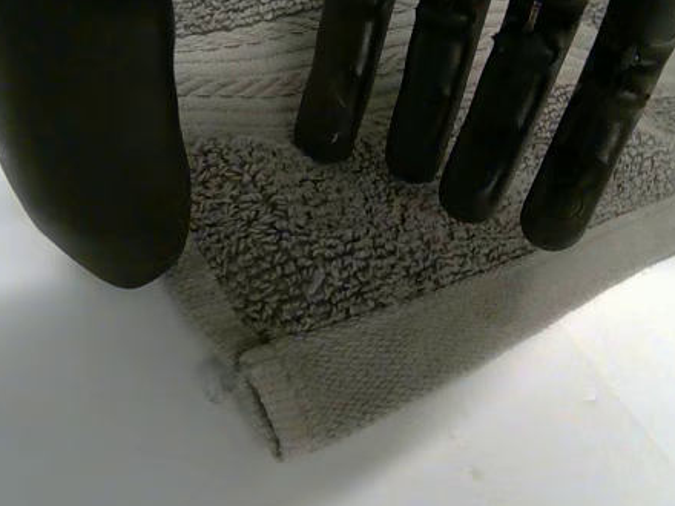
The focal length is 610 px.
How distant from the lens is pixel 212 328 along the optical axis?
0.115 m

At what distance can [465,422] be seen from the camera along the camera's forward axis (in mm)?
126

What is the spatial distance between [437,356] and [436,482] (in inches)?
1.05

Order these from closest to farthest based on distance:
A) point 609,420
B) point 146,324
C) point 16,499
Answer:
point 16,499 < point 146,324 < point 609,420

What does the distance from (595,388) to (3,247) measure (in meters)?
0.134

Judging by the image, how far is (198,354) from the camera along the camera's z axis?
0.109 m

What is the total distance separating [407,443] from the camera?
116 millimetres

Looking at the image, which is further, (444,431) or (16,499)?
(444,431)

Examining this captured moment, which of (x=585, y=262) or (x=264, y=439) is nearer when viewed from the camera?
(x=264, y=439)

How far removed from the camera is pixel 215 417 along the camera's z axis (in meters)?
0.104

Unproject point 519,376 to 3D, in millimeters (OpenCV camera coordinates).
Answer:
(43, 29, 140)

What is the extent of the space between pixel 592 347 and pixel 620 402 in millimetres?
16

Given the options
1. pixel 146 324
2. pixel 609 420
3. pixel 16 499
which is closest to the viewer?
pixel 16 499

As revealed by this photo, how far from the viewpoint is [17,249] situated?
0.107 meters

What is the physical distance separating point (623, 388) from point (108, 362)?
125mm

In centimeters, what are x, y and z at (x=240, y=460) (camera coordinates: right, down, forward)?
(-1.6, 3.4, 10.1)

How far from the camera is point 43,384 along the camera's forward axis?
96 millimetres

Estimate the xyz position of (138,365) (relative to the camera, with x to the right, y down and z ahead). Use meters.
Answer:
(-0.033, 0.019, 0.104)

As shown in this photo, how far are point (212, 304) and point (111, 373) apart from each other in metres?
0.024

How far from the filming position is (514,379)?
13.9 cm

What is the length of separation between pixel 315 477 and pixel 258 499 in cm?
1.1

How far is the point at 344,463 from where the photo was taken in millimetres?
109
